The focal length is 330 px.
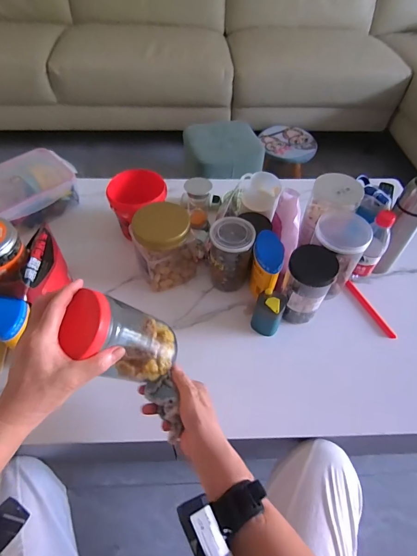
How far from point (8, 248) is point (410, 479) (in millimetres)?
1093

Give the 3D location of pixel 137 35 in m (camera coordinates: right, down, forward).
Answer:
(-0.311, -1.060, 1.434)

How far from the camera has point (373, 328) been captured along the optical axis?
2.248ft

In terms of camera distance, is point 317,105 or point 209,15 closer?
point 317,105

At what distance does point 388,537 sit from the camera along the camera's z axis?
79.8 cm

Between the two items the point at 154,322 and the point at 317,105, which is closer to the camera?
the point at 154,322

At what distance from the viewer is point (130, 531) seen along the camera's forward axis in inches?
30.90

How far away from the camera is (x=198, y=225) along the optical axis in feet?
2.663

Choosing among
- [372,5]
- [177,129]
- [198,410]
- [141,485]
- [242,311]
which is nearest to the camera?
[198,410]

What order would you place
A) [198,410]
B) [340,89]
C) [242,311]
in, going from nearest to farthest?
[198,410] < [242,311] < [340,89]

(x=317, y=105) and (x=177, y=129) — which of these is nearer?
(x=317, y=105)

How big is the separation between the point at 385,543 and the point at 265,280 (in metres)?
0.725

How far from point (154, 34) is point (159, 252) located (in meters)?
1.254

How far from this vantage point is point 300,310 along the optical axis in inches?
25.00

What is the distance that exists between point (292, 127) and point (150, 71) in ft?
2.269

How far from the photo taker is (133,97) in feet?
4.942

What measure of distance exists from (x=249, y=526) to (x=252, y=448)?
41.2cm

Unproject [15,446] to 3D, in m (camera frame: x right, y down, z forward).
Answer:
(-0.189, 0.165, 0.321)

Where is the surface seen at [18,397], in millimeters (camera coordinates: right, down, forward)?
(-189, 119, 326)

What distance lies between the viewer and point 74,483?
0.834m

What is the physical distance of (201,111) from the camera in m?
1.565

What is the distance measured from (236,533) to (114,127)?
174.3cm

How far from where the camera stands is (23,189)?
81.1 centimetres
